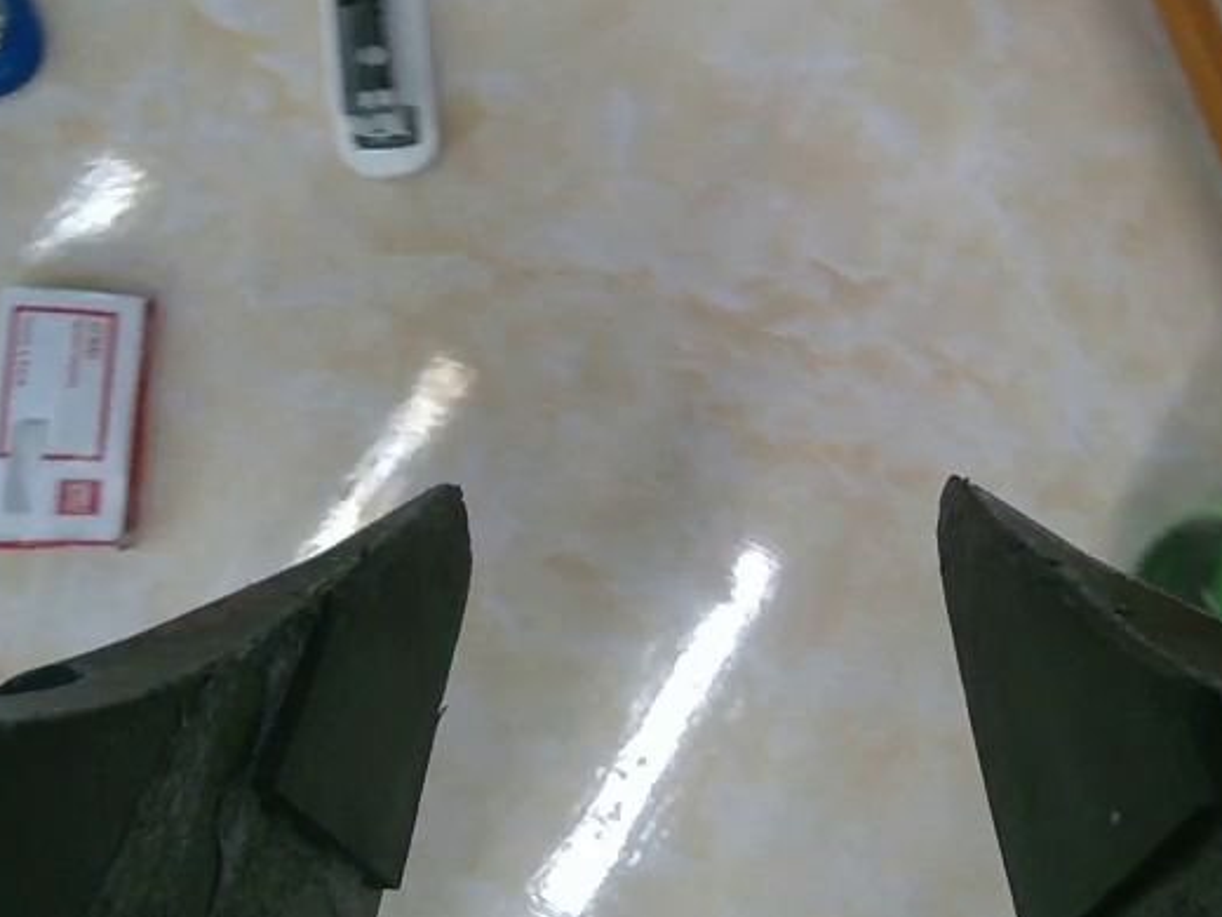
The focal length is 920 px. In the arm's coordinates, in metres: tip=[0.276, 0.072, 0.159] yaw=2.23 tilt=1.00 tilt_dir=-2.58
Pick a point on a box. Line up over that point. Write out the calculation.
Box: pixel (59, 464)
Going straight down, the gripper lands at: (642, 496)
Gap right in the picture ≈ -0.163 m
Gap up in the picture ≈ 0.008 m
Picture right, in the arm's axes = (cos(yaw), sin(yaw)) = (cos(2.23), sin(2.23)) = (-0.612, 0.790)
Picture up, in the arm's axes = (-sin(yaw), cos(yaw)) = (-0.790, -0.612)
Move = gap right × picture right + gap up × picture up = -0.163 × (-0.612, 0.790) + 0.008 × (-0.790, -0.612) = (0.093, -0.134) m
New position = tip + move = (0.276, 0.072) + (0.093, -0.134) = (0.369, -0.062) m
Distance to move = √(0.093² + (-0.134)²) = 0.163 m
Lined up already (within 0.02 m)? 0.163 ≥ 0.02, so no
